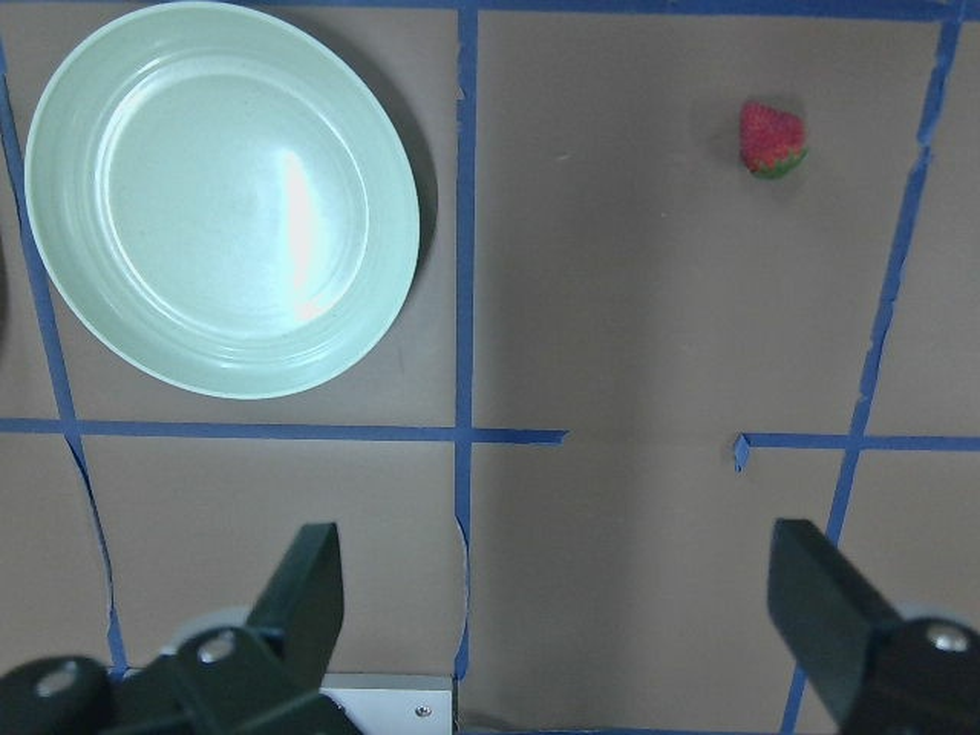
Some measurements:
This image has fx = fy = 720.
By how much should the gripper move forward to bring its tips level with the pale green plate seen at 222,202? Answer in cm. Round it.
The pale green plate seen at 222,202: 24 centimeters.
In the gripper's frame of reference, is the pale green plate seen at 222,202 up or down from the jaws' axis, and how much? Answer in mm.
The TCP, moving up or down in the gripper frame to center on the pale green plate seen at 222,202, needs to go 77 millimeters up.
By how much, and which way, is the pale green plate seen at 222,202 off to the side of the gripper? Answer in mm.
For the pale green plate seen at 222,202: 165 millimeters to the left.
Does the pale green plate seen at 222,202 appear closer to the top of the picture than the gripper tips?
Yes.
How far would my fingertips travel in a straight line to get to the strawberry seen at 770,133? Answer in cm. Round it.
Around 27 centimeters, I'd say.
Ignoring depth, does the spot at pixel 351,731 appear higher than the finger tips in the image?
No.
